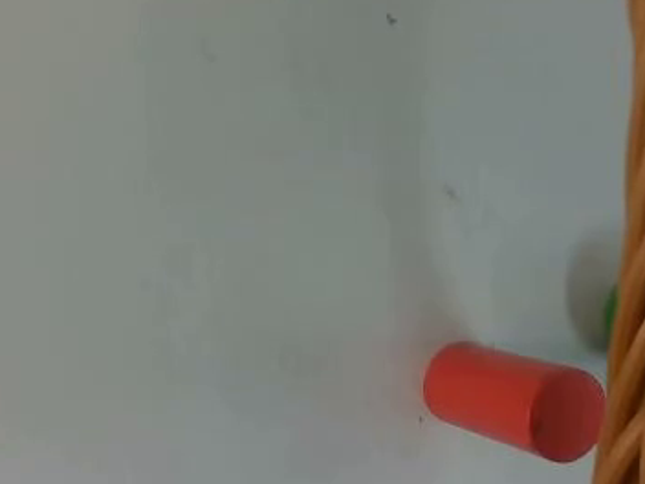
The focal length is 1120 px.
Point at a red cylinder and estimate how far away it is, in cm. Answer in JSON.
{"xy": [515, 400], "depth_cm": 34.6}
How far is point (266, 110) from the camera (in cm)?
35.8
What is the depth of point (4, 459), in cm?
33.1
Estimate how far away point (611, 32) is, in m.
0.41
